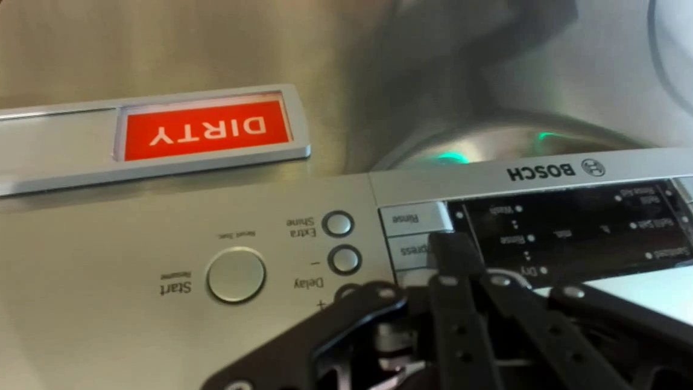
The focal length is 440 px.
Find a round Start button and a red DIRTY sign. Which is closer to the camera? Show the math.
Round Start button: at (236, 276), depth ≈ 16.2 cm
Red DIRTY sign: at (206, 128), depth ≈ 21.0 cm
Compare the depths: 16.2 < 21.0
Answer: round Start button
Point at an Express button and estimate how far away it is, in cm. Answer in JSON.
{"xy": [407, 251], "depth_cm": 17.5}
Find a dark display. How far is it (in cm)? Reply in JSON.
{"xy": [586, 226], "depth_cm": 19.5}
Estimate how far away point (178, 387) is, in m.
0.141
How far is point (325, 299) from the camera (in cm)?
16.1
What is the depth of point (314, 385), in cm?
9.3
